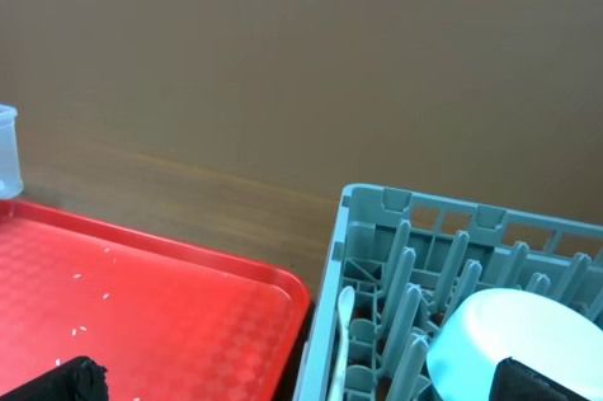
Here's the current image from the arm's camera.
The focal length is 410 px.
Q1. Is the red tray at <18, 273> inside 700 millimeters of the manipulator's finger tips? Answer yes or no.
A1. yes

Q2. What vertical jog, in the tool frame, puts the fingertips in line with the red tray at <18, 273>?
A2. down 129 millimeters

